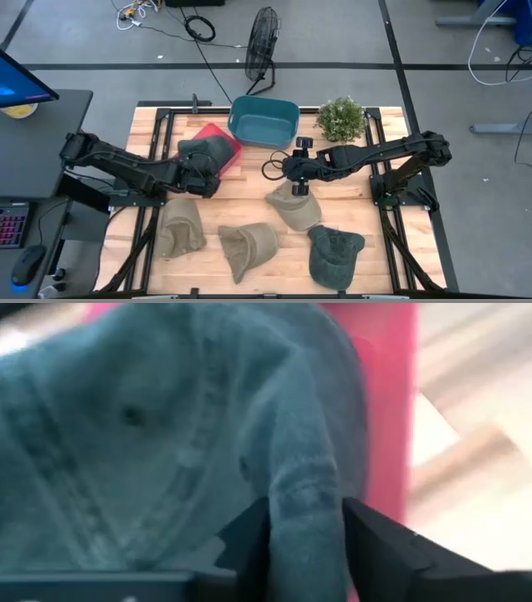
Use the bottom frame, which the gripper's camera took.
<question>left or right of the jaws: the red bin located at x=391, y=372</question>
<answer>Right.</answer>
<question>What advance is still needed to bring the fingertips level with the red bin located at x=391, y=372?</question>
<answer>135 millimeters.</answer>
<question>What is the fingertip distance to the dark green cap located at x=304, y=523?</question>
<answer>24 millimeters.</answer>
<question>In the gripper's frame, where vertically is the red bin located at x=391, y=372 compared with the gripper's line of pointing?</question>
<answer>Up by 39 millimeters.</answer>
